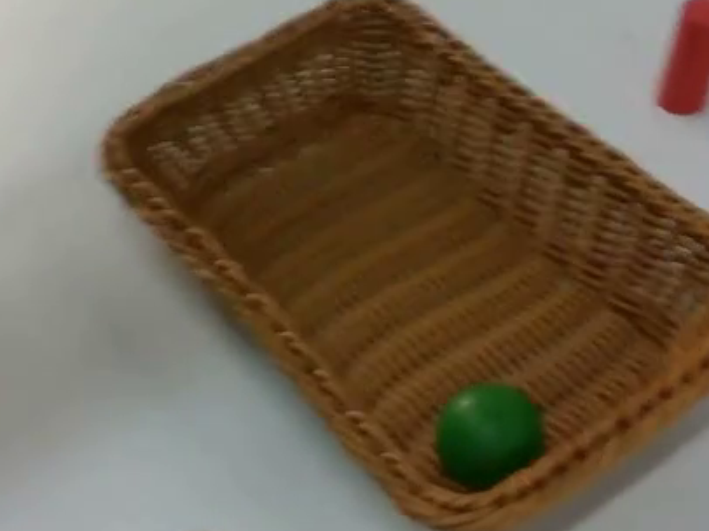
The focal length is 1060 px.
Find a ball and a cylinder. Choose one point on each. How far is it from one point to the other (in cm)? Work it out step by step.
Ball: at (488, 435), depth ≈ 41.5 cm
Cylinder: at (694, 53), depth ≈ 58.4 cm
Offset across the image ≈ 23.9 cm
Depth offset = 58.4 − 41.5 = 16.9 cm
Distance = √(offset across the image² + depth offset²) = √(23.9² + 16.9²) = 29.3 cm
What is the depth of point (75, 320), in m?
0.52
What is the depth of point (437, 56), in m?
0.55
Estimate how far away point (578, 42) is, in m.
0.66
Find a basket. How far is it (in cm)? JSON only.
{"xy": [454, 255], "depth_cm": 53.2}
